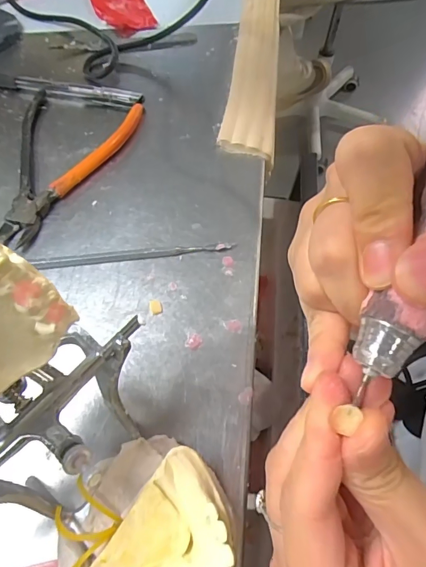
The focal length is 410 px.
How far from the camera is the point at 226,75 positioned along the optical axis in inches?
14.17

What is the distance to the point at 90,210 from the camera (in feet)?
0.93

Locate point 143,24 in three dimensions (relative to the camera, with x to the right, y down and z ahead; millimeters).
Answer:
(-67, -247, 388)

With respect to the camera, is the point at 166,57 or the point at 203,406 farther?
the point at 166,57

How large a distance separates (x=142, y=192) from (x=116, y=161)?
36mm

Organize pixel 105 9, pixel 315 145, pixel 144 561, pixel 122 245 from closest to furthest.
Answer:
pixel 144 561 < pixel 122 245 < pixel 105 9 < pixel 315 145

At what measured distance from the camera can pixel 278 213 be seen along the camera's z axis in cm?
46.3

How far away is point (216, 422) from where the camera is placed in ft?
0.73

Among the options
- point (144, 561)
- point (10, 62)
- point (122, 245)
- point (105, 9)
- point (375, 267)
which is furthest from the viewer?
point (105, 9)

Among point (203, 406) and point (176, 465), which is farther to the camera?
point (203, 406)

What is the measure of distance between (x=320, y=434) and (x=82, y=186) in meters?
0.24

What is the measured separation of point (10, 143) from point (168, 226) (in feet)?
0.48

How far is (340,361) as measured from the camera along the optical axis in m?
0.14

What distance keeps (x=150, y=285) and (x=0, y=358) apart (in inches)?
5.62

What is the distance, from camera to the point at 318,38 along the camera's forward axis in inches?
46.31

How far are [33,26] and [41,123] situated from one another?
136 millimetres

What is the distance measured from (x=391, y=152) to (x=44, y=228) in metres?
0.22

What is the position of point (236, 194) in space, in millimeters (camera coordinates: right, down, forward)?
(17, -65, 302)

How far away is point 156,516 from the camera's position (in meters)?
0.18

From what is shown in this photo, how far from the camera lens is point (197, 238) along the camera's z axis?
27.8cm

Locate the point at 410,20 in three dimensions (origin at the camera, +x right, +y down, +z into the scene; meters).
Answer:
(0.638, -0.853, 1.370)

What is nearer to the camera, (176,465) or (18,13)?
(176,465)

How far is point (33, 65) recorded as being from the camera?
0.35 meters
